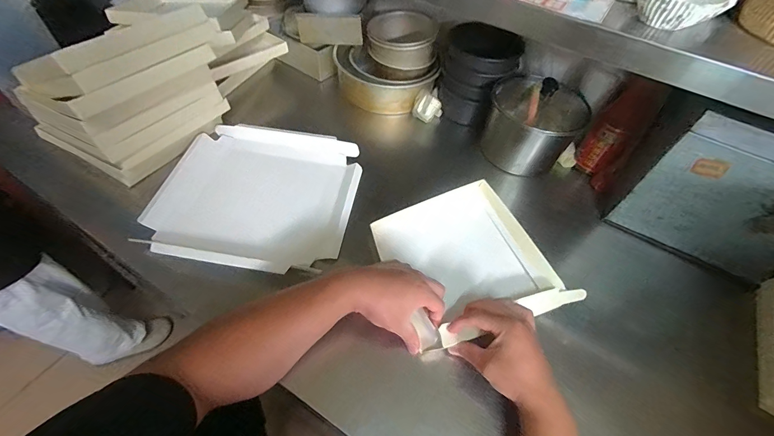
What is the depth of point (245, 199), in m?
0.601
